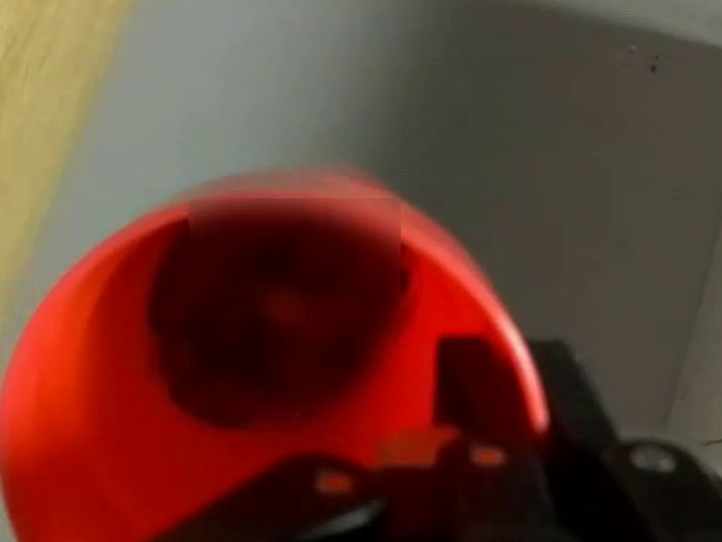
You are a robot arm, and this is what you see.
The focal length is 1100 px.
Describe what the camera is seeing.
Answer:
A round, red, open container, like a cup, fills much of the lower left, and its inside looks dark toward the bottom. Black gripper parts with round fasteners reach in along the lower edge. Behind them is a grey surface, with a strip of light wood-like surface in the top left corner.
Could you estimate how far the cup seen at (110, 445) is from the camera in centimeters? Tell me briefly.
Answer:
19.0cm or so.
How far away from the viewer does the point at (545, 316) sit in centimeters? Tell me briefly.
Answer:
Maybe 97.8cm.
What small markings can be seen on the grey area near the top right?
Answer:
A few tiny dark specks
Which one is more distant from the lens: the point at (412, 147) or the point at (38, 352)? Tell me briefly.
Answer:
Farther: the point at (412, 147)
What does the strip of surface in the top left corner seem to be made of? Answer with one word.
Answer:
Wood
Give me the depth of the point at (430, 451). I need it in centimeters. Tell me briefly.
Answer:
About 14.0cm.
